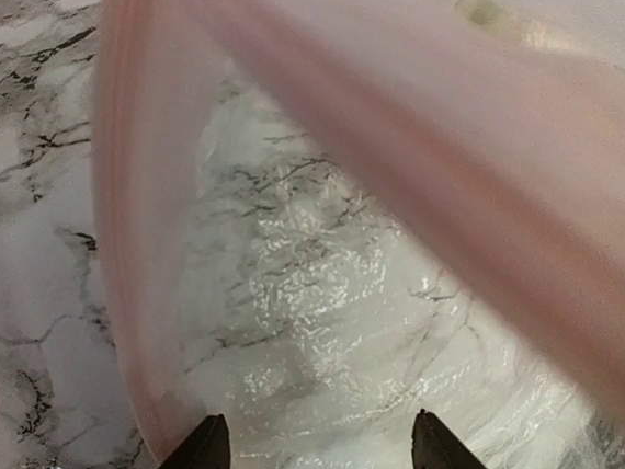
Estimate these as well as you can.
How far into the scene is the spot at pixel [231, 331], counting from the camera (mm)? 101 millimetres.
depth check: the spot at pixel [288, 320] vs the spot at pixel [70, 231], which is farther The spot at pixel [288, 320].
Can you tell me which is farther away, the spot at pixel [148, 308] or the spot at pixel [334, 55]? The spot at pixel [334, 55].
I want to know how far the spot at pixel [195, 212] is from the camera. Report lengths in mm. 97 millimetres.
distance from the spot at pixel [334, 55] to the spot at pixel [148, 308] (mm)? 95 millimetres.
